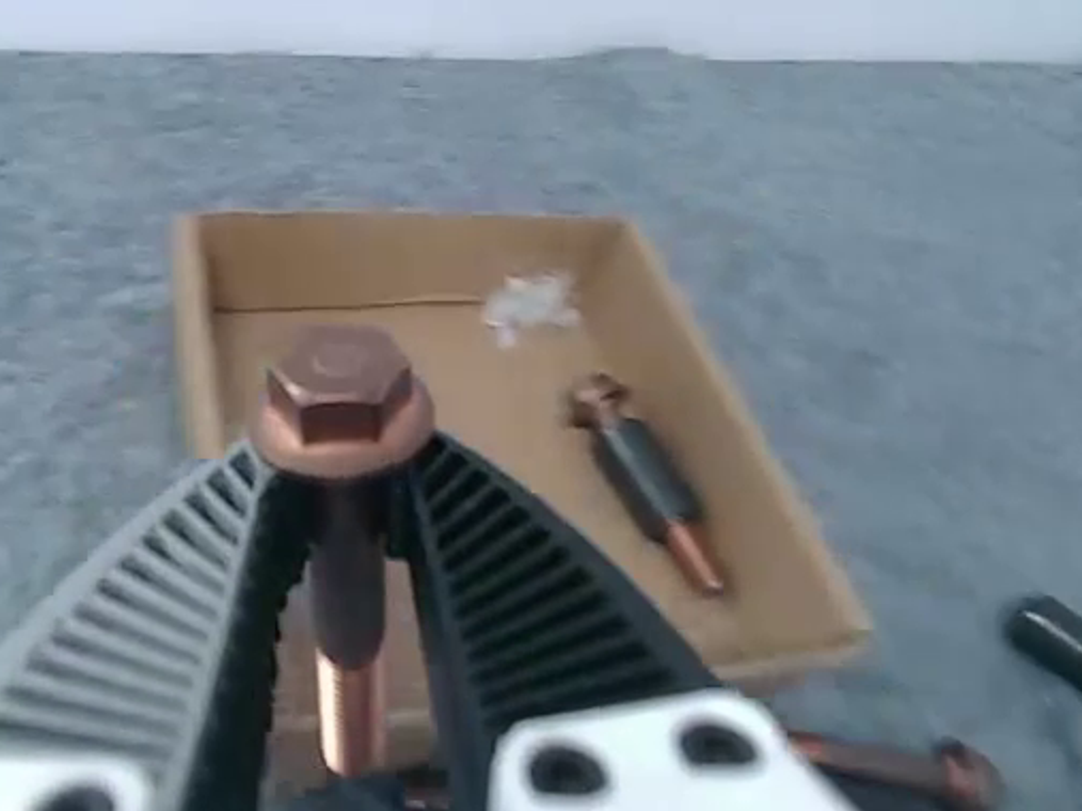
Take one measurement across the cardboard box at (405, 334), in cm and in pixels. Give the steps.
True size ~ 18.9 cm
Opposite edges: (175, 238), (804, 503)
Size in pixels = sqrt((804 - 175)**2 + (503 - 238)**2) = 683 px
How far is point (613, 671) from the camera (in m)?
0.086
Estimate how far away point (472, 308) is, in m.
0.338
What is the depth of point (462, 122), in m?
0.423
